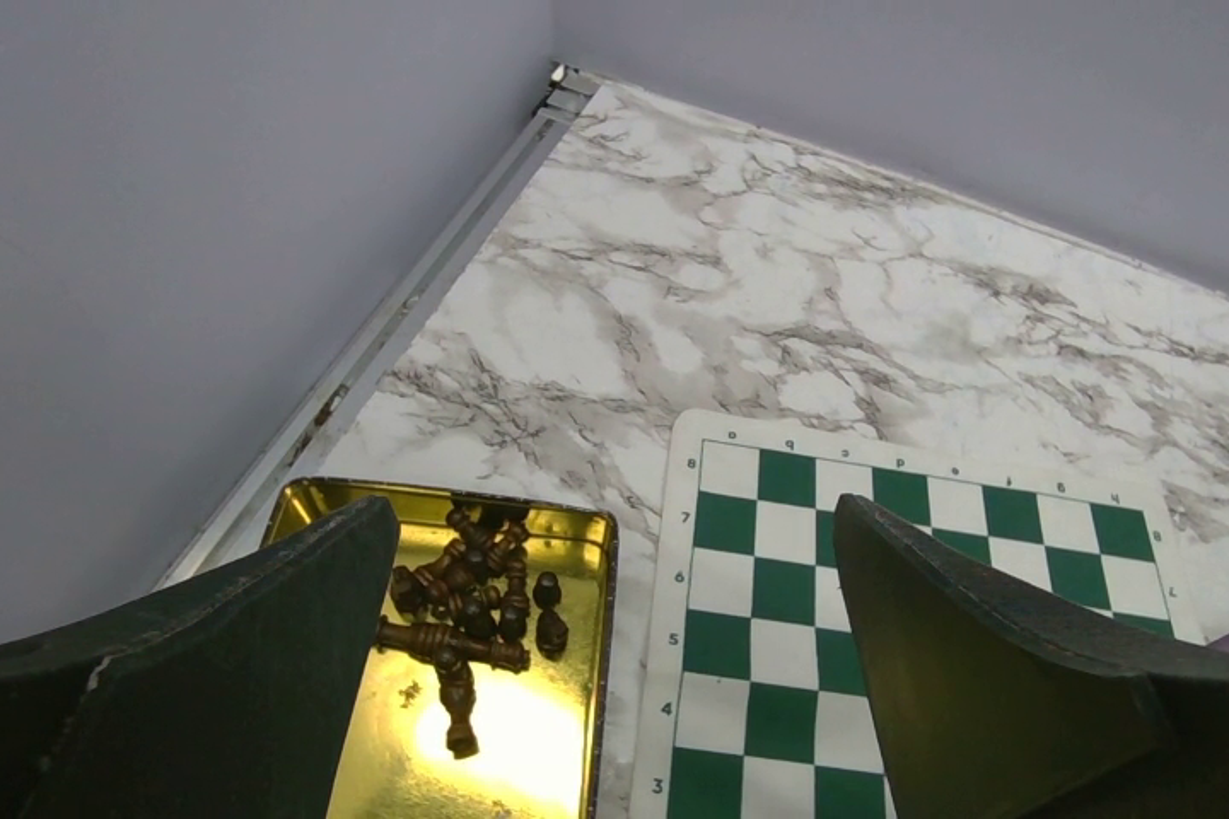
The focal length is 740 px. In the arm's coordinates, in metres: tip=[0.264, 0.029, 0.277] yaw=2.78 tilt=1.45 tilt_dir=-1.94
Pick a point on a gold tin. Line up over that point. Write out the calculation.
Gold tin: at (528, 777)
Where the gripper would land: (568, 743)
Gap right in the picture ≈ -0.019 m
Gap up in the picture ≈ -0.016 m
Picture right, in the arm's axes = (cos(yaw), sin(yaw)) = (cos(2.78), sin(2.78)) = (-0.935, 0.354)
Picture up, in the arm's axes = (-sin(yaw), cos(yaw)) = (-0.354, -0.935)
Move = gap right × picture right + gap up × picture up = -0.019 × (-0.935, 0.354) + (-0.016) × (-0.354, -0.935) = (0.023, 0.008) m
Goal = tip + move = (0.264, 0.029) + (0.023, 0.008) = (0.287, 0.037) m
Distance to move = √(0.023² + 0.008²) = 0.024 m
Lined up to begin with (within 0.02 m)? 0.024 ≥ 0.02, so no
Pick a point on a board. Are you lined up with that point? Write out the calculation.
Board: at (755, 732)
Where the gripper would land: (568, 743)
Gap right in the picture ≈ 0.097 m
Gap up in the picture ≈ 0.007 m
Picture right, in the arm's axes = (cos(yaw), sin(yaw)) = (cos(2.78), sin(2.78)) = (-0.935, 0.354)
Picture up, in the arm's axes = (-sin(yaw), cos(yaw)) = (-0.354, -0.935)
Move = gap right × picture right + gap up × picture up = 0.097 × (-0.935, 0.354) + 0.007 × (-0.354, -0.935) = (-0.093, 0.028) m
Goal = tip + move = (0.264, 0.029) + (-0.093, 0.028) = (0.171, 0.057) m
Distance to move = √((-0.093)² + 0.028²) = 0.097 m
Lined up (within 0.02 m)? 0.097 ≥ 0.02, so no
